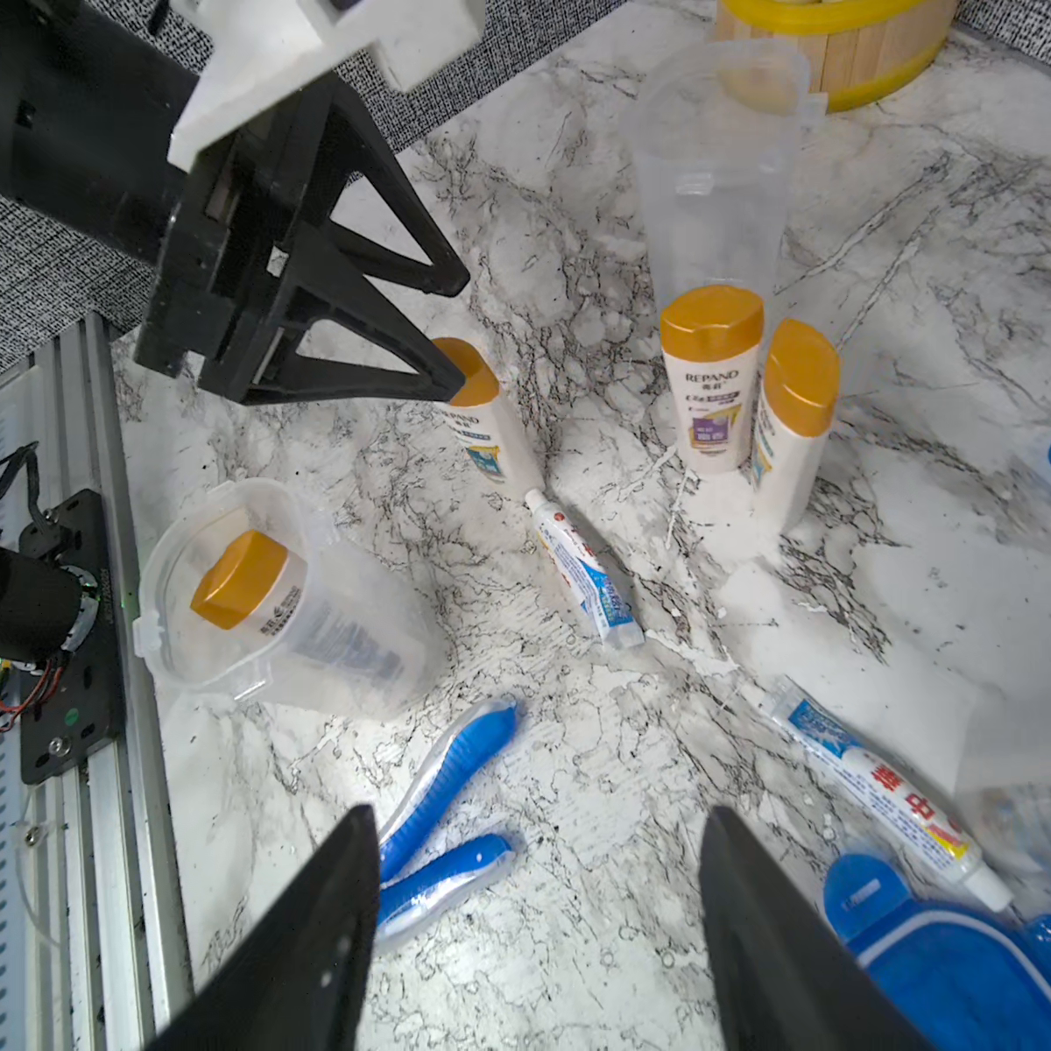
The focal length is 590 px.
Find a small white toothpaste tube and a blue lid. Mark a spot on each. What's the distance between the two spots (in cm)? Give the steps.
Small white toothpaste tube: at (565, 545), depth ≈ 33.5 cm
Blue lid: at (991, 987), depth ≈ 22.8 cm
Difference across the image ≈ 22.3 cm
Depth difference = 33.5 - 22.8 = 10.7 cm
Straight-line distance = sqrt(difference across the image^2 + depth difference^2) = sqrt(22.3^2 + 10.7^2) = 24.7 cm
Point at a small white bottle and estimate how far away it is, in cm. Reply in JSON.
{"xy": [483, 421], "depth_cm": 29.3}
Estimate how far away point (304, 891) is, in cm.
7.4
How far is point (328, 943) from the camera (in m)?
0.07
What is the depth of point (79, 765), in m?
0.38
